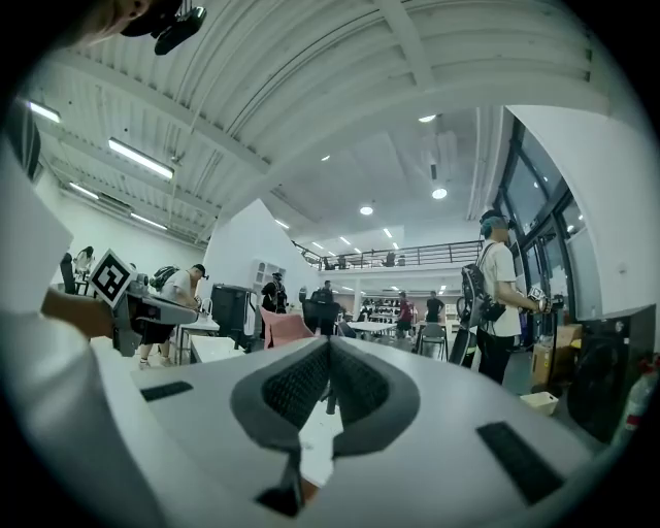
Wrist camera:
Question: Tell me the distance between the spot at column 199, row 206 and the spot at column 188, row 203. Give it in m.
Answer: 0.237m

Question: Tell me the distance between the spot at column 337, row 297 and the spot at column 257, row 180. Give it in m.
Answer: 6.490m

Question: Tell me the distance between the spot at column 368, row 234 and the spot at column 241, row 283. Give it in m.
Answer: 6.333m

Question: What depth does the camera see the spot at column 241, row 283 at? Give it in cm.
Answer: 335.9cm

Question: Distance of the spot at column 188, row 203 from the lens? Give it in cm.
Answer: 230.3cm

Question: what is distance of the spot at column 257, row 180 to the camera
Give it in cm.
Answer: 177.8cm

